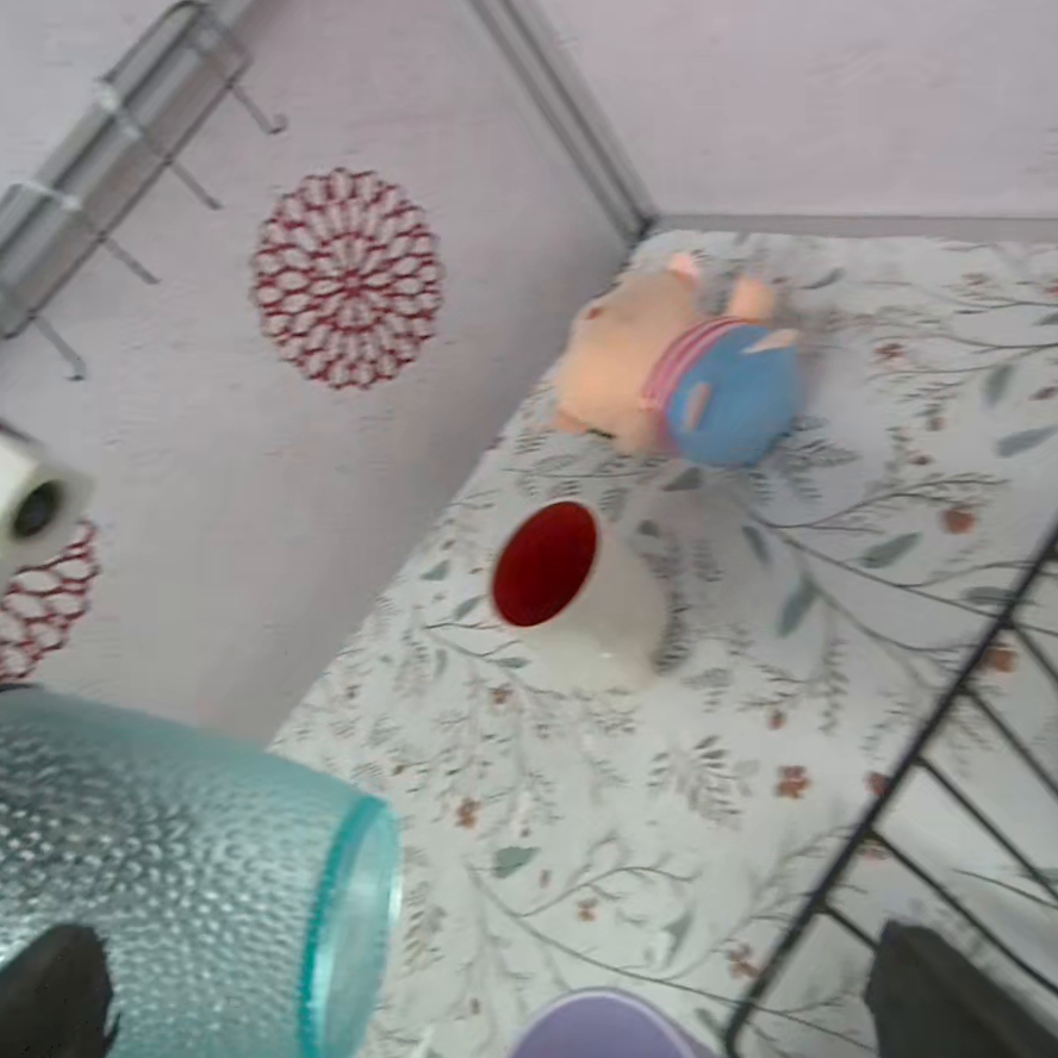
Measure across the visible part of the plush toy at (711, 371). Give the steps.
Physical size ≈ 15.1 cm
Endpoints: (574, 327), (800, 400)
Size in pixels = √((800 − 574)² + (400 − 327)²) = 237 px
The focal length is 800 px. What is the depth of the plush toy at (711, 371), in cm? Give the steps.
Distance from the camera = focal length × physical size / size in pixels = 800 × 15.1 / 237 = 51.0 cm
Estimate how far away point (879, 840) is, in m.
0.347
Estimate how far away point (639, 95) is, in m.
0.670
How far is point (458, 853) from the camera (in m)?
0.493
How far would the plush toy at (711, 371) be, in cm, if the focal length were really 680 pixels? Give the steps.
Distance from the camera = focal length × physical size / size in pixels = 680 × 15.1 / 237 = 43.3 cm
